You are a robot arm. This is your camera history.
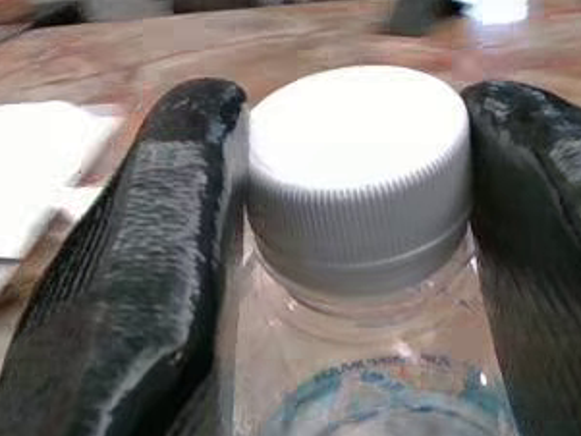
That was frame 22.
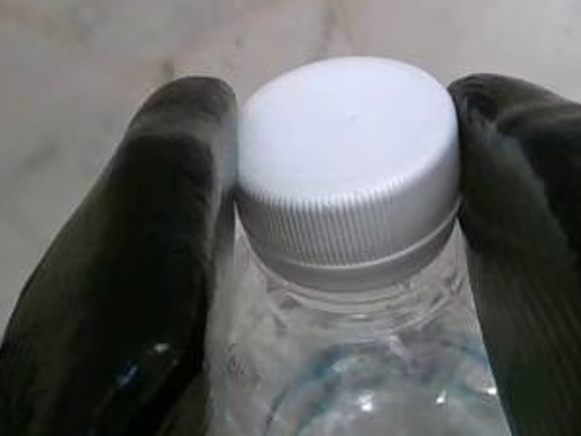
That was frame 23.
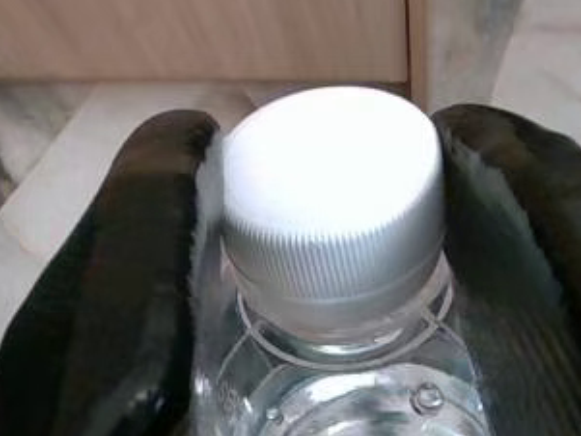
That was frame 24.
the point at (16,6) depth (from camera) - 28 in
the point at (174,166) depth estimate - 3 in
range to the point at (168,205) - 3 in
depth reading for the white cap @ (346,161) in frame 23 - 3 in
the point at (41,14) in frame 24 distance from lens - 28 in
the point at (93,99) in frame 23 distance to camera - 26 in
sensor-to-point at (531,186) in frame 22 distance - 3 in
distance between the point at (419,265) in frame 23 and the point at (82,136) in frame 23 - 24 in
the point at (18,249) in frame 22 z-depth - 19 in
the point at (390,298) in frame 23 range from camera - 4 in
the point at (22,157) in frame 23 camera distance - 26 in
